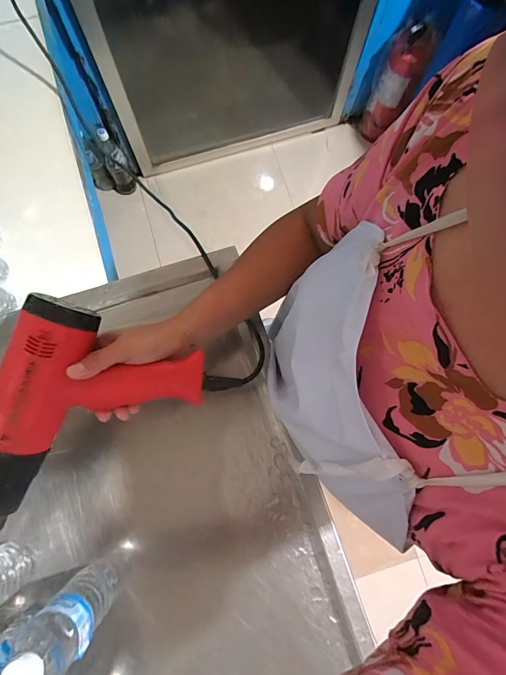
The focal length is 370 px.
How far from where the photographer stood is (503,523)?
19.0cm

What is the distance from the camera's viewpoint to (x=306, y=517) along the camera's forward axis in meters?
0.50

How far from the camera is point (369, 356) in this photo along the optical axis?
0.28 m

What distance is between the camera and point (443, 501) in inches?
8.74

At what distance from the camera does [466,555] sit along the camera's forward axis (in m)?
0.20

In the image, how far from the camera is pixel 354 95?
5.083ft

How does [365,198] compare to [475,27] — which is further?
[475,27]

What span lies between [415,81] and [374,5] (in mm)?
302

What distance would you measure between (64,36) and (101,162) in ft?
1.37

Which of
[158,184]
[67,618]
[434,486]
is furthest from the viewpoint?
[158,184]

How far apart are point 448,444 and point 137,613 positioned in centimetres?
47.1

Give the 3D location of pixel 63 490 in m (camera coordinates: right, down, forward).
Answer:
(-0.274, 0.220, 0.537)

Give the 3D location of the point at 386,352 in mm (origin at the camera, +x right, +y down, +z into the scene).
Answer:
(94, 10, 262)

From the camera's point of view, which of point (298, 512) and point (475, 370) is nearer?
point (475, 370)

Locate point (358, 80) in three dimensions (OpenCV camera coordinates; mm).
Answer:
(419, -1016, 1472)

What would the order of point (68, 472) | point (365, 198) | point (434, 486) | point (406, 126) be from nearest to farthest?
point (434, 486) < point (406, 126) < point (365, 198) < point (68, 472)

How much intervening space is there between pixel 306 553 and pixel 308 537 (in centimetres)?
2.1

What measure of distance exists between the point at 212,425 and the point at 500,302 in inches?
16.07

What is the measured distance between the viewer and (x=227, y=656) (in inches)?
18.84

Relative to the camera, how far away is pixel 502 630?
171mm

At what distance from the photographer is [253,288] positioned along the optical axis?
0.44 m

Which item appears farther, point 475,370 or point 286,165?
point 286,165

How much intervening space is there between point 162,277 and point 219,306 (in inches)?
6.91
